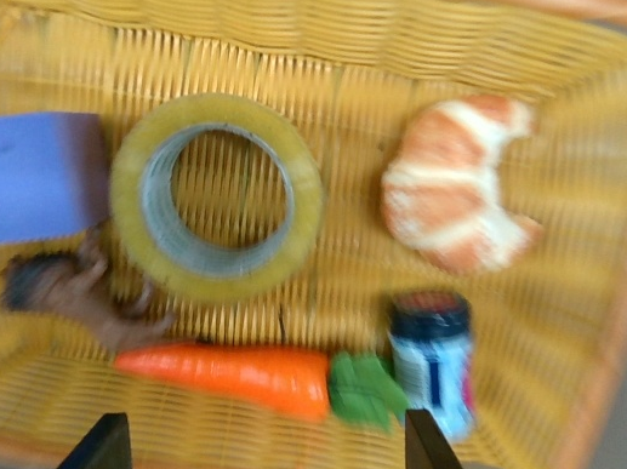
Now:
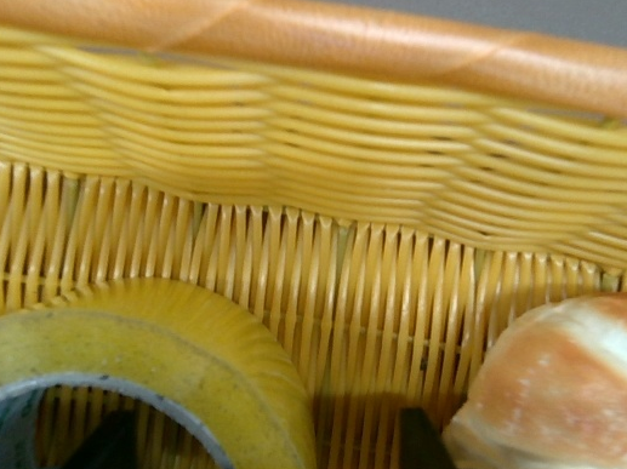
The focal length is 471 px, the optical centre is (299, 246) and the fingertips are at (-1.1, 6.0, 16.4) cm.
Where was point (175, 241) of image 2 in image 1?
[245, 76]
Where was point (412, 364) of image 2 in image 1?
[374, 145]
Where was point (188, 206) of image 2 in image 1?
[252, 55]
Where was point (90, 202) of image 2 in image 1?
[197, 54]
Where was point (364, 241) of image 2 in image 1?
[349, 75]
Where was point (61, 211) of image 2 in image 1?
[181, 59]
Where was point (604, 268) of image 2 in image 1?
[479, 89]
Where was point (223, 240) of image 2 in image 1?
[271, 75]
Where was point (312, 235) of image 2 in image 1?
[320, 72]
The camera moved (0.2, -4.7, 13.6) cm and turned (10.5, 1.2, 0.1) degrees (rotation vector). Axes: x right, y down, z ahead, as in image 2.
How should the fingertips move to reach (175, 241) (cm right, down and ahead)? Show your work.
Match in image 1: (245, 76)
Lens distortion: small
Without the rotation = (245, 76) rotated by (-10.5, -1.2, -0.1) degrees = (238, 168)
Parallax in y = 168 - 241 = -73 px
Pixels from centre = 168 - 246 = -78 px
Depth = (focal length * move down - pixels from centre * move ahead) / parallax = (471 * (-4.7) - (-78) * 13.6) / (-73) = (-2213.7 - (-1060.8)) / (-73) = -1152.9 / (-73) = 15.8 cm
Right of the camera = (x - centre x) * depth / focal length = (175 - 299) * 15.8 / 471 = -4.2 cm
Down from the camera = (y - centre y) * depth / focal length = (241 - 246) * 15.8 / 471 = -0.2 cm
Offset = (right, down, depth) - fingertips = (-4.2, -0.2, 15.8) - (-1.1, 6.0, 16.4) = (-3.1, -6.2, -0.6) cm
Would closing now pinch that exact spot? no
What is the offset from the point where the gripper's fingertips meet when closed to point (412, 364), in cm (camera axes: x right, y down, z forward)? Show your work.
Match in image 1: (374, 145)
Lens distortion: small
Without the rotation = (374, 145) rotated by (-10.5, -1.2, -0.1) degrees = (362, 233)
Parallax in y = 233 - 364 = -131 px
Pixels from centre = 233 - 246 = -13 px
Depth = (focal length * move down - pixels from centre * move ahead) / parallax = (471 * (-4.7) - (-13) * 13.6) / (-131) = (-2213.7 - (-176.8)) / (-131) = -2036.9 / (-131) = 15.5 cm
Right of the camera = (x - centre x) * depth / focal length = (412 - 299) * 15.5 / 471 = 3.7 cm
Down from the camera = (y - centre y) * depth / focal length = (364 - 246) * 15.5 / 471 = 3.9 cm
Offset = (right, down, depth) - fingertips = (3.7, 3.9, 15.5) - (-1.1, 6.0, 16.4) = (4.8, -2.1, -0.9) cm
Would closing now pinch that exact spot? no
